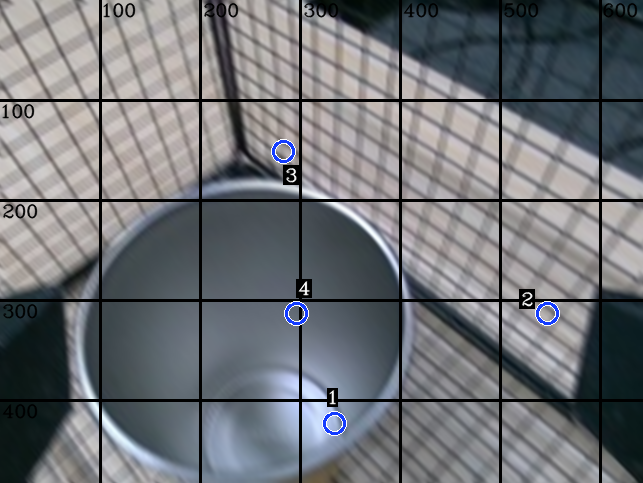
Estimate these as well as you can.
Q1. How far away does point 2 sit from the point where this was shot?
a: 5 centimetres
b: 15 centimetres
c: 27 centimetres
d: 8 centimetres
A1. c

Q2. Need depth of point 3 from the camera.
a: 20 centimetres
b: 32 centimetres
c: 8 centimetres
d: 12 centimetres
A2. b

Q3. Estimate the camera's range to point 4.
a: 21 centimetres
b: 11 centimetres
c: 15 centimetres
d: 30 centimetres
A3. a

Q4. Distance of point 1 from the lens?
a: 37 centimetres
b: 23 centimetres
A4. b

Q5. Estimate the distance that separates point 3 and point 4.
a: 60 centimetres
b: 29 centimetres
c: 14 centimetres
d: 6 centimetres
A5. c

